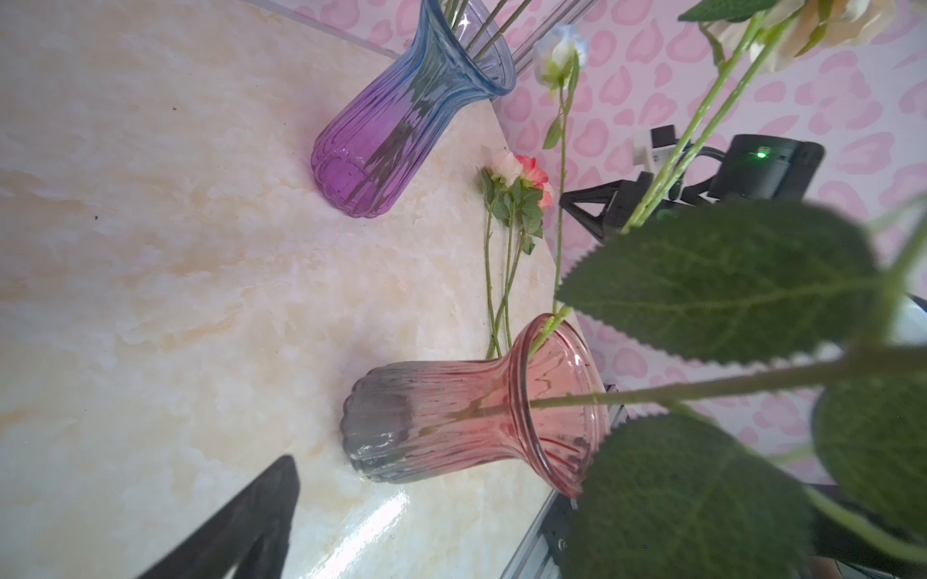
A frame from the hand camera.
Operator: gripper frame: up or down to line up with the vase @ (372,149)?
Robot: up
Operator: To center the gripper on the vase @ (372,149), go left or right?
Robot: left
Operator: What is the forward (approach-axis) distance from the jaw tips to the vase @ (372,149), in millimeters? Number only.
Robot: 289
